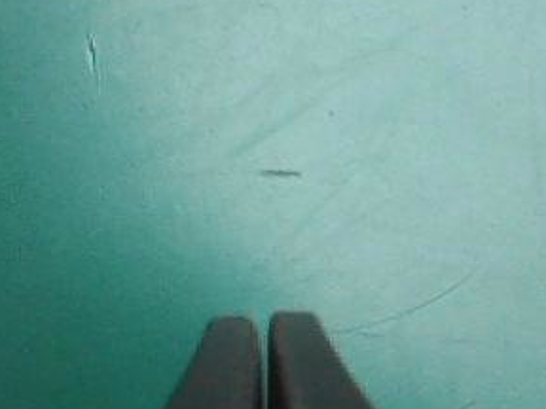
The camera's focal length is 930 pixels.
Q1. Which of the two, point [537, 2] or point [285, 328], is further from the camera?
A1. point [537, 2]

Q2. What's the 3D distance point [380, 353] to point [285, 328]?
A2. 0.096 m

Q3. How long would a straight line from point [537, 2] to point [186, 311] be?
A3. 0.104 m

